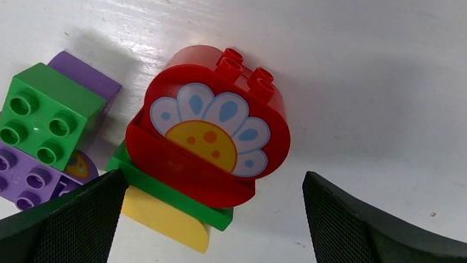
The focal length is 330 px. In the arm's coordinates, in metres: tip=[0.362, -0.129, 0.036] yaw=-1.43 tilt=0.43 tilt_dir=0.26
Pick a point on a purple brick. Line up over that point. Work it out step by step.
Purple brick: pixel (6, 170)
Spot straight below the gripper: (212, 176)
Offset right in the picture ≈ -0.088 m
Offset up in the picture ≈ 0.005 m
Picture right, in the arm's axes = (cos(yaw), sin(yaw)) = (cos(-1.43), sin(-1.43)) = (0.140, -0.990)
Picture up, in the arm's axes = (-sin(yaw), cos(yaw)) = (0.990, 0.140)
Move = offset right × picture right + offset up × picture up = -0.088 × (0.140, -0.990) + 0.005 × (0.990, 0.140) = (-0.007, 0.088) m
Target = tip + move = (0.362, -0.129) + (-0.007, 0.088) = (0.355, -0.041) m
Length of the move = √((-0.007)² + 0.088²) = 0.088 m
Lined up before moving (within 0.02 m)? 0.088 ≥ 0.02, so no
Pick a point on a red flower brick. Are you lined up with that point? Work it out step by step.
Red flower brick: pixel (207, 130)
Spot straight below the gripper: (212, 176)
Offset right in the picture ≈ -0.002 m
Offset up in the picture ≈ 0.024 m
Picture right, in the arm's axes = (cos(yaw), sin(yaw)) = (cos(-1.43), sin(-1.43)) = (0.140, -0.990)
Picture up, in the arm's axes = (-sin(yaw), cos(yaw)) = (0.990, 0.140)
Move = offset right × picture right + offset up × picture up = -0.002 × (0.140, -0.990) + 0.024 × (0.990, 0.140) = (0.023, 0.005) m
Target = tip + move = (0.362, -0.129) + (0.023, 0.005) = (0.385, -0.124) m
Length of the move = √(0.023² + 0.005²) = 0.024 m
Lined up (within 0.02 m)? 0.024 ≥ 0.02, so no
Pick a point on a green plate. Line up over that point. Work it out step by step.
Green plate: pixel (178, 196)
Spot straight below the gripper: (212, 176)
Offset right in the picture ≈ -0.016 m
Offset up in the picture ≈ -0.011 m
Picture right, in the arm's axes = (cos(yaw), sin(yaw)) = (cos(-1.43), sin(-1.43)) = (0.140, -0.990)
Picture up, in the arm's axes = (-sin(yaw), cos(yaw)) = (0.990, 0.140)
Move = offset right × picture right + offset up × picture up = -0.016 × (0.140, -0.990) + (-0.011) × (0.990, 0.140) = (-0.013, 0.014) m
Target = tip + move = (0.362, -0.129) + (-0.013, 0.014) = (0.349, -0.115) m
Length of the move = √((-0.013)² + 0.014²) = 0.019 m
Lined up before moving (within 0.02 m)? 0.019 < 0.02, so yes
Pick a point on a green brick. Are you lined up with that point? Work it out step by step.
Green brick: pixel (47, 113)
Spot straight below the gripper: (212, 176)
Offset right in the picture ≈ -0.064 m
Offset up in the picture ≈ 0.032 m
Picture right, in the arm's axes = (cos(yaw), sin(yaw)) = (cos(-1.43), sin(-1.43)) = (0.140, -0.990)
Picture up, in the arm's axes = (-sin(yaw), cos(yaw)) = (0.990, 0.140)
Move = offset right × picture right + offset up × picture up = -0.064 × (0.140, -0.990) + 0.032 × (0.990, 0.140) = (0.023, 0.068) m
Target = tip + move = (0.362, -0.129) + (0.023, 0.068) = (0.385, -0.061) m
Length of the move = √(0.023² + 0.068²) = 0.072 m
Lined up (within 0.02 m)? 0.072 ≥ 0.02, so no
